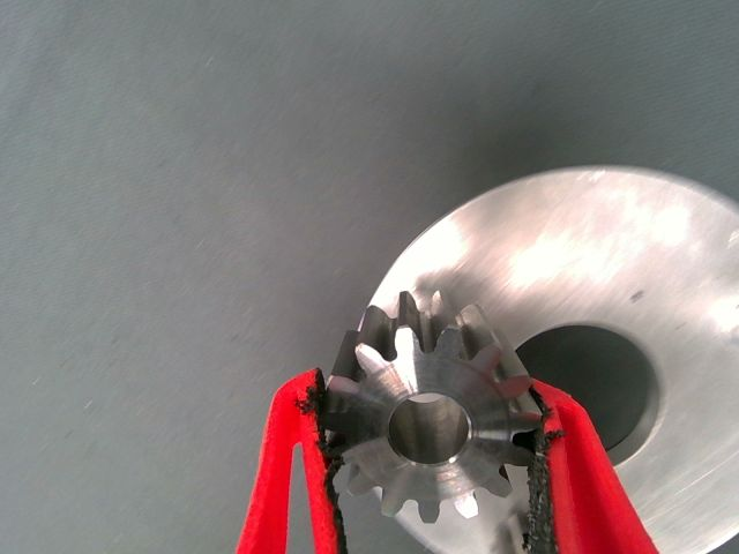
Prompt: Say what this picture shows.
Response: A gripper with red fingers holds a silvery toothed gear above a shiny round metal piece with a hole in it.

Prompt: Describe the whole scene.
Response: Two red gripper fingers with dark, rough inner edges hold a silvery gear with a round hole through its middle. Beneath it, a shiny round metal piece with a large central hole lies on a plain grey surface, partly cut off by the right edge of the picture.

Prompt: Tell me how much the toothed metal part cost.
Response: I can't tell its cost from the photo.

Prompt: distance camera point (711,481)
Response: 138 mm.

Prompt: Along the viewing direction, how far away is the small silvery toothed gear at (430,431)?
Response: 85 mm.

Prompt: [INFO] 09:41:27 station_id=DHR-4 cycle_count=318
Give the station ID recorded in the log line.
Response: The station ID is DHR-4.

